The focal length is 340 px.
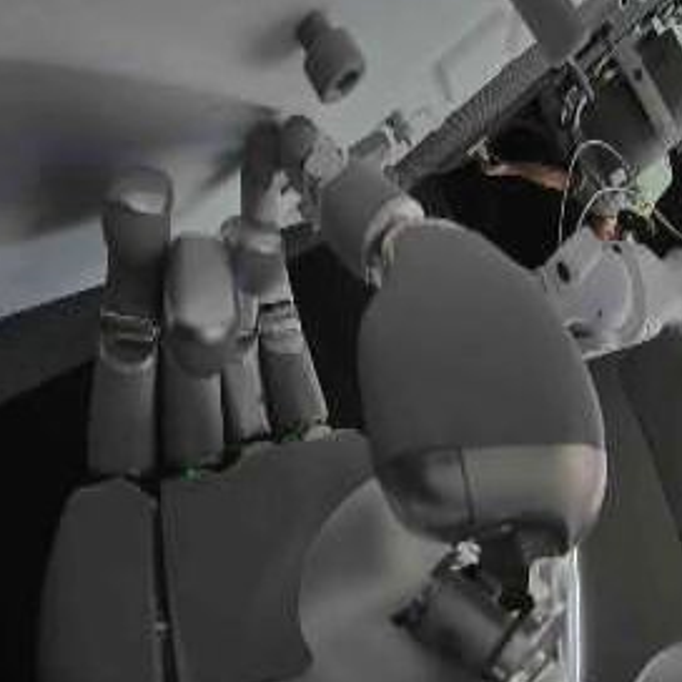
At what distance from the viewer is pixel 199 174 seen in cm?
9.9

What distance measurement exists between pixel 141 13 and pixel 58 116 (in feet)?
0.081

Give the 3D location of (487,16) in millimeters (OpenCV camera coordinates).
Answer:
(87, -142, 141)

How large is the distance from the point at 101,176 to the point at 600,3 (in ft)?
1.831

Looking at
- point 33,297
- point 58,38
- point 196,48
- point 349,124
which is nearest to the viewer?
point 58,38

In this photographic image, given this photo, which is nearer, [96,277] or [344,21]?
[344,21]

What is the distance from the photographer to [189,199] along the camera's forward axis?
11.2 cm

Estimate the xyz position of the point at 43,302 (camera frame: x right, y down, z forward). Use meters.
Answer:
(-0.132, -0.006, 0.116)

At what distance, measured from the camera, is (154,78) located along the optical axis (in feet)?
0.164

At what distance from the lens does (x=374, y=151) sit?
0.209m

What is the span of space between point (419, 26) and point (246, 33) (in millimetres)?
81

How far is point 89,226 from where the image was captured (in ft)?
0.279

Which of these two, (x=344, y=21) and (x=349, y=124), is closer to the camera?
(x=344, y=21)

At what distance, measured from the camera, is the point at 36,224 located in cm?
6.8

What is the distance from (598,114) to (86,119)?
147.6 cm

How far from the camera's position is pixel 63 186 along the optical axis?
62 millimetres

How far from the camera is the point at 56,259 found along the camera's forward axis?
9.1 cm

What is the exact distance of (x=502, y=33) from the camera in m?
0.170

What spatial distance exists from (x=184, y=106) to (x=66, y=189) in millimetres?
36

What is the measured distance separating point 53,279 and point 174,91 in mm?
91

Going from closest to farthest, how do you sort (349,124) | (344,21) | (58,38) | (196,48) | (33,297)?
(58,38) → (196,48) → (344,21) → (33,297) → (349,124)

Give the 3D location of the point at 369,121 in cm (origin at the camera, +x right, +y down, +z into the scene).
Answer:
(1.8, -10.5, 18.4)
